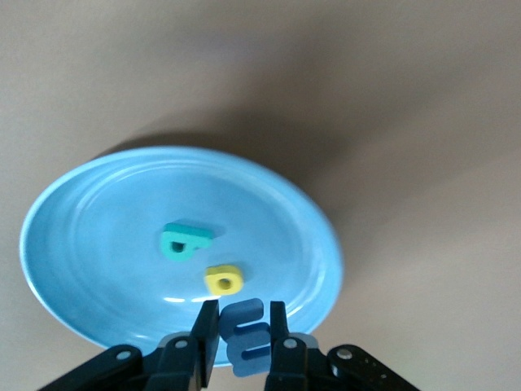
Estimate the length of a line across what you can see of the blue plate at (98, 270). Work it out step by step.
True size ≈ 18.1 cm
Opposite edges: (22, 266), (330, 227)
Size in the image = sqrt((330 - 22)^2 + (266 - 227)^2) = 310 px
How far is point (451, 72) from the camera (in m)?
0.161
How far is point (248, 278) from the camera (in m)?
0.224
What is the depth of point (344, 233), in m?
0.215
